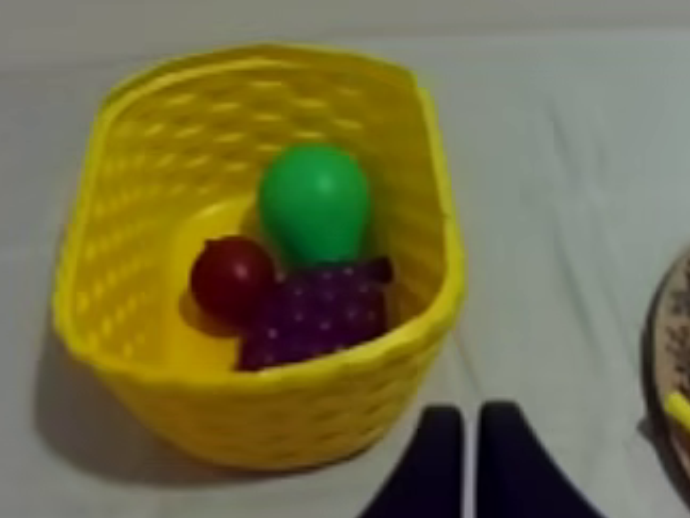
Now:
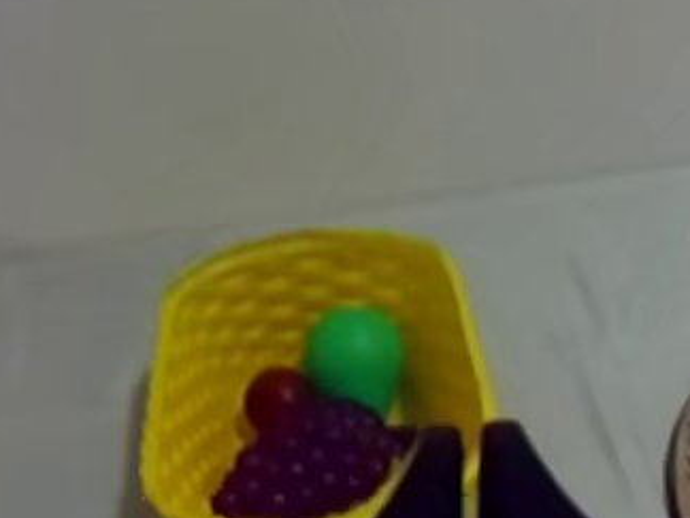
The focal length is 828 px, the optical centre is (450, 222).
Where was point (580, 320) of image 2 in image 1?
[555, 172]
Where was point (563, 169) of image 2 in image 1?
[545, 17]
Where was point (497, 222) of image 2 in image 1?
[471, 65]
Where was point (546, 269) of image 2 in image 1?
[521, 116]
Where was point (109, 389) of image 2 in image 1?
[39, 219]
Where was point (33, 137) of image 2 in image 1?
out of view
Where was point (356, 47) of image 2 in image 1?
out of view
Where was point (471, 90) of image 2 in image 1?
out of view
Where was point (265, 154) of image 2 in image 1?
out of view
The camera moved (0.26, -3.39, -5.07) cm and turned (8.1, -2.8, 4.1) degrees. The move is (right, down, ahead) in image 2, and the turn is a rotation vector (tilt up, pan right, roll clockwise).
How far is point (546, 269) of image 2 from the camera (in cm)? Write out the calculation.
In image 1: (521, 116)
Lens distortion: small
With the camera's turn undone = (521, 116) rotated by (-8.1, 2.8, -4.1) degrees = (558, 227)
Parallax in y = 227 - 269 = -42 px
Pixels from centre = 227 - 222 = 5 px
Depth = (focal length × move down - pixels from centre × move ahead) / parallax = (828 × (-3.39) - 5 × (-5.07)) / (-42) = (-2806.92 - (-25.35)) / (-42) = -2781.57 / (-42) = 66.2 cm
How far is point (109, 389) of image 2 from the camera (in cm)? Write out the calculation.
In image 1: (39, 219)
Lens distortion: too large to triangulate
Depth by eye ≈ 56.8 cm
